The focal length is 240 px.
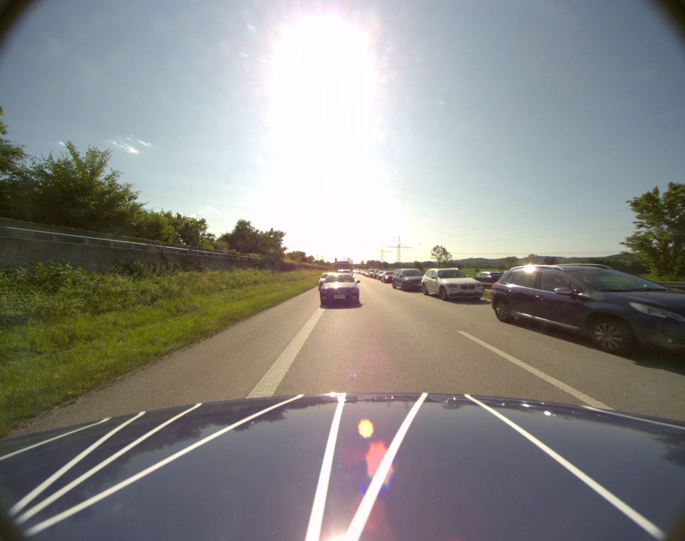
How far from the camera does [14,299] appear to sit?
5.56m

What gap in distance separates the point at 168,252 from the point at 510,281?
46.4 feet

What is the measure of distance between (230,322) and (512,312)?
27.2ft

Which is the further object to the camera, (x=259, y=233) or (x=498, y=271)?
(x=498, y=271)

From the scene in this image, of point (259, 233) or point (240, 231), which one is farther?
point (259, 233)

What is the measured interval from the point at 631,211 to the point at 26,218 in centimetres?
3689

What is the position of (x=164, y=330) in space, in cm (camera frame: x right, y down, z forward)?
(-540, 171, 726)

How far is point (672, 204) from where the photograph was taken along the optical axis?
17.9m

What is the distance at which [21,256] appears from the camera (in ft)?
21.1

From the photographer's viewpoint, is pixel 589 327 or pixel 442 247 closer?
pixel 589 327

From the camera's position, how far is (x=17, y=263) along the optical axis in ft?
20.6

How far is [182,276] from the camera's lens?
12.2 m

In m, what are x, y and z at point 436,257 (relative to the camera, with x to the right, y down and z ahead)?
(25.98, -4.27, 67.73)

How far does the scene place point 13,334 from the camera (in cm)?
505

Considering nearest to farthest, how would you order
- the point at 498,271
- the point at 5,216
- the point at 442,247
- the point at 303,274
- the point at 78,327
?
the point at 78,327
the point at 5,216
the point at 303,274
the point at 498,271
the point at 442,247

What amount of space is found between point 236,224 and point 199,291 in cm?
1415

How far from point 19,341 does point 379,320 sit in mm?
8381

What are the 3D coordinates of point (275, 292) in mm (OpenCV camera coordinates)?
(-5188, 1491, 18178)

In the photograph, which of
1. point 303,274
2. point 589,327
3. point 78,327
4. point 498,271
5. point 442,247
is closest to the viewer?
point 589,327

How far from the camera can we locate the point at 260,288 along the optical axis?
18.3 m

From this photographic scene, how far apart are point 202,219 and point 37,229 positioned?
34.1 feet

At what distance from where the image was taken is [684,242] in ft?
60.3

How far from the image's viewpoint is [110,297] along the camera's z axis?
7687mm
